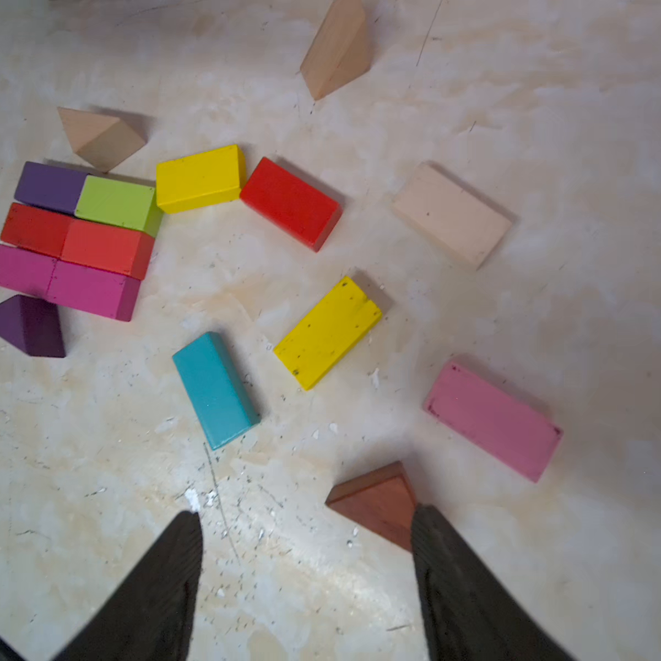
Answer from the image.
Is the gripper going to be short of the brown triangle @ column 378, row 501 even after moving 0.16 m in the direction it points? Yes or no?

no

The brown triangle @ column 378, row 501, left of the hand or right of it?

right

